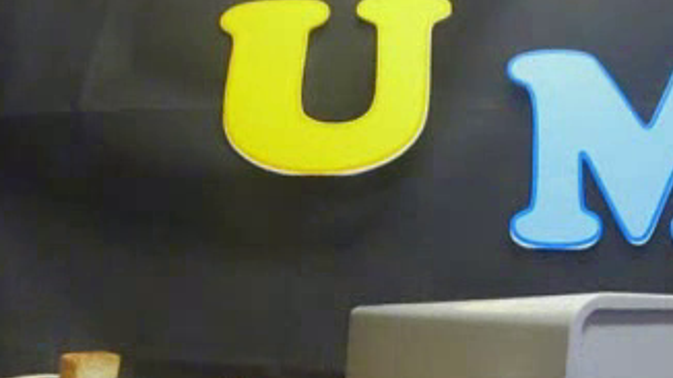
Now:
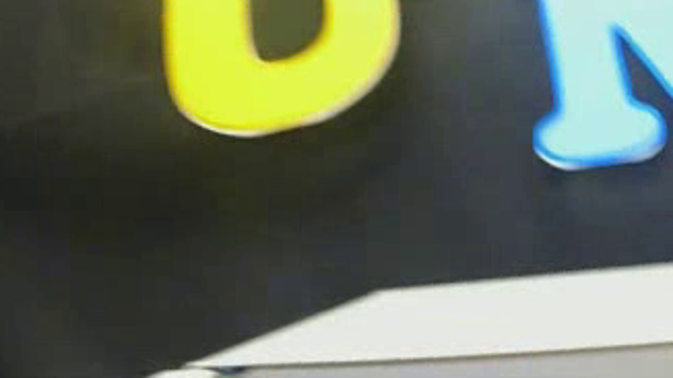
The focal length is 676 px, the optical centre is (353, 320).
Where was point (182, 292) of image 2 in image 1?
[187, 289]
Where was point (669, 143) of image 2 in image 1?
[603, 241]
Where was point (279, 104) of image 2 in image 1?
[316, 155]
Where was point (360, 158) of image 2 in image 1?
[369, 210]
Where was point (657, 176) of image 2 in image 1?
[591, 262]
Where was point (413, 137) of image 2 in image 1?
[414, 203]
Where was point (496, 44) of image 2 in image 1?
[493, 147]
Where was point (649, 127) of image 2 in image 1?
[591, 228]
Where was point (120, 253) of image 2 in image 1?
[134, 246]
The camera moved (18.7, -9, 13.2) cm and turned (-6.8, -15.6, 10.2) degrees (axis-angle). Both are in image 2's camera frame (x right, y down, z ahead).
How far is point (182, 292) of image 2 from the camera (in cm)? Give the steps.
Match in image 1: (187, 289)
Lens distortion: small
With the camera's turn undone = (187, 289) rotated by (6.8, 15.6, -10.2) degrees = (363, 223)
Shift in x = 363 - 182 = 181 px
Pixels from centre = 363 - 353 = 10 px
Depth = (focal length · move right - pixels from centre · move ahead) / shift = (676 · 18.7 - 10 · 13.2) / 181 = (12641.2 - 132) / 181 = 12509.2 / 181 = 69.1 cm
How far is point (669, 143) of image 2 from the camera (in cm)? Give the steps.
Match in image 1: (603, 241)
Lens distortion: too large to triangulate
Estimated depth ≈ 49.5 cm
